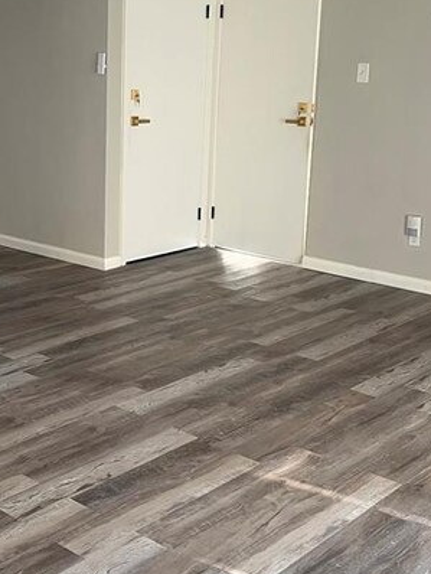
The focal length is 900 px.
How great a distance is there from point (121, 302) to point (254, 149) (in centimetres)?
167

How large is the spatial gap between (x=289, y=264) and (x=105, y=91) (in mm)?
1714

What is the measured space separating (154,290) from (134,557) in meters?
2.85

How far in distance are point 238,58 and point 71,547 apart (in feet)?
13.7

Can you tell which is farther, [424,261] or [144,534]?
[424,261]

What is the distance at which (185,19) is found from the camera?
600 cm

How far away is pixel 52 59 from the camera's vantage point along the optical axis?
583 cm

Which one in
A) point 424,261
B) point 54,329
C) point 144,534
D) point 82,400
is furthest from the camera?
point 424,261

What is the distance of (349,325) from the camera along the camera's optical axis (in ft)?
16.3

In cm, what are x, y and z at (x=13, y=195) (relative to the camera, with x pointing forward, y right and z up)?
(630, -144, 65)

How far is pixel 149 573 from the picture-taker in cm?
267

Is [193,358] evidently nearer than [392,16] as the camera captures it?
Yes

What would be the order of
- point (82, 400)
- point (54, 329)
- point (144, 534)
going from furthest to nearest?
point (54, 329)
point (82, 400)
point (144, 534)

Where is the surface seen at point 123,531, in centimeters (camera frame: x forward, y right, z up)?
(287, -29, -76)

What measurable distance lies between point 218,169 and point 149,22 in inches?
48.1

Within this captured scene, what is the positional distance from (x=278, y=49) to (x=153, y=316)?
2.14 metres

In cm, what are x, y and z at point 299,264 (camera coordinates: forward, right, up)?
(617, 56, 16)

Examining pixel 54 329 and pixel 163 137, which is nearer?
pixel 54 329

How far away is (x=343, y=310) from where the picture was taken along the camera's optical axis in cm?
523

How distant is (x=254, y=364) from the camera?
14.3ft

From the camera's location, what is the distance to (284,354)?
4506 millimetres

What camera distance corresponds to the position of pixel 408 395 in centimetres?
407

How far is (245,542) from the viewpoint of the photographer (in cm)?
286
